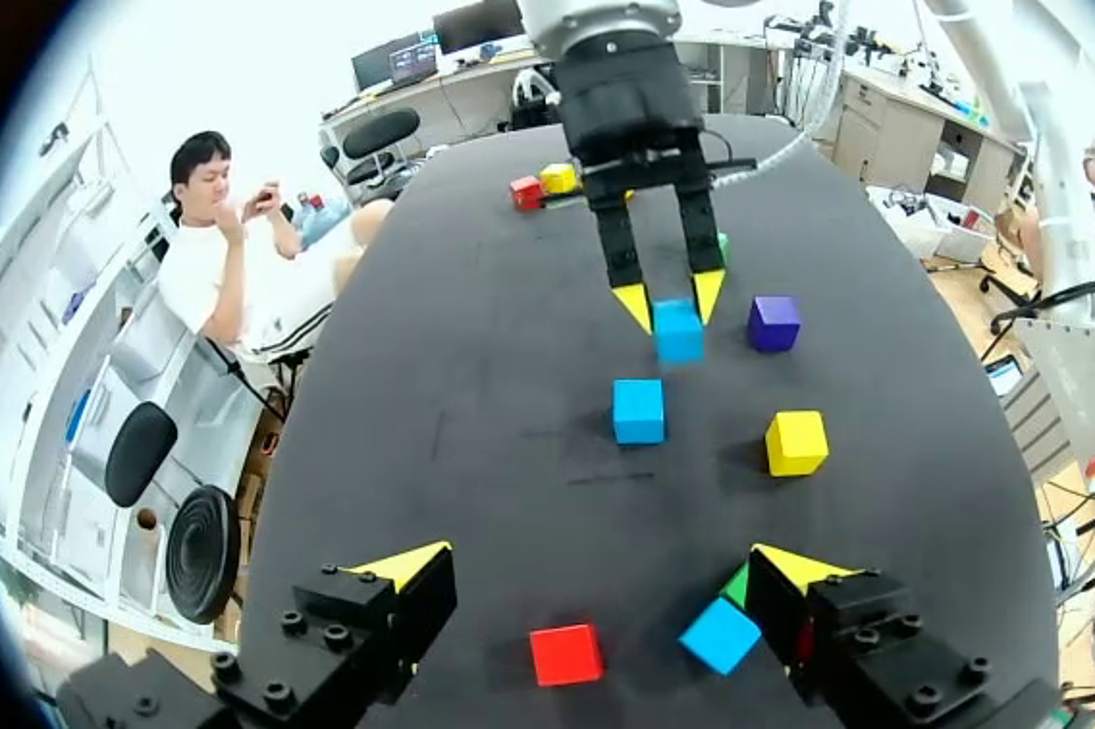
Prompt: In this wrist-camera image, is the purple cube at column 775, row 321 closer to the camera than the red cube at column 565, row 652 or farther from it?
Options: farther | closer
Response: farther

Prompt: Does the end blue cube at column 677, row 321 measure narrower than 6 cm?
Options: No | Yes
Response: Yes

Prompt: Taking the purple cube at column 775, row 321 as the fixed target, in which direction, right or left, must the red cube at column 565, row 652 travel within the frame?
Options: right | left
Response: right

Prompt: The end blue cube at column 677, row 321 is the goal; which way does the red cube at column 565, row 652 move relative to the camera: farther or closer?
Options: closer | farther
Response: farther

